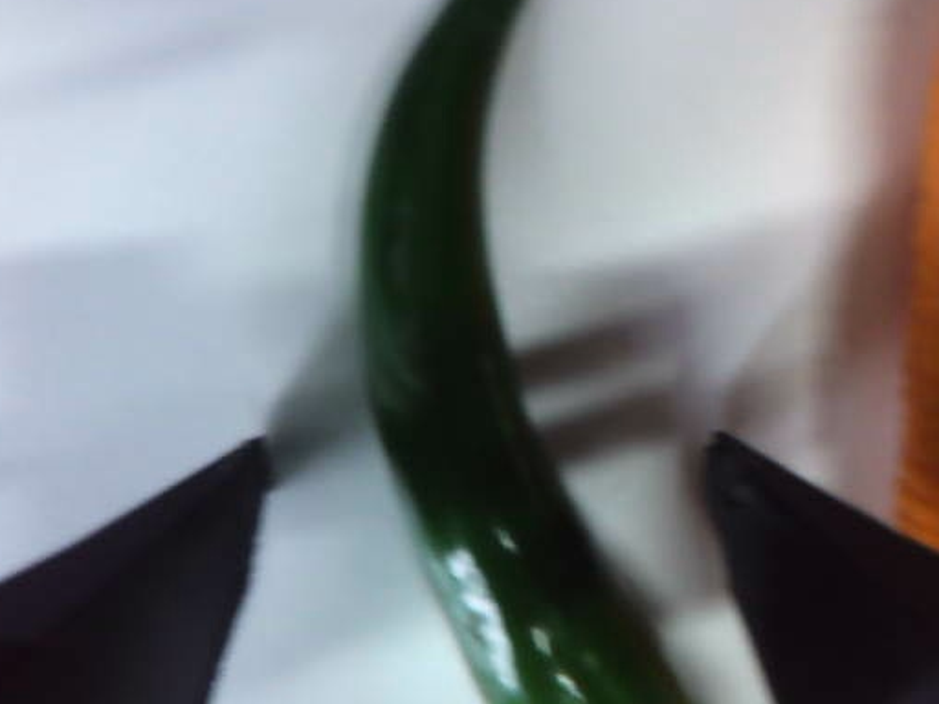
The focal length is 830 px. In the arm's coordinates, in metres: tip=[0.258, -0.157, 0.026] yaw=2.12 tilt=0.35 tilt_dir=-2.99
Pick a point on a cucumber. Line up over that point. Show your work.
Cucumber: at (444, 332)
Spot straight below the gripper: (484, 464)
Offset right in the image ≈ -0.008 m
Offset up in the image ≈ 0.022 m
Image right, in the arm's axes = (cos(yaw), sin(yaw)) = (cos(2.12), sin(2.12)) = (-0.522, 0.853)
Image up, in the arm's axes = (-sin(yaw), cos(yaw)) = (-0.853, -0.522)
Move = offset right · image right + offset up · image up = -0.008 · (-0.522, 0.853) + 0.022 · (-0.853, -0.522) = (-0.015, -0.018) m
New position = tip + move = (0.258, -0.157) + (-0.015, -0.018) = (0.243, -0.175) m
Distance to move = √((-0.015)² + (-0.018)²) = 0.023 m
Lined up before the move (within 0.02 m)? 0.023 ≥ 0.02, so no
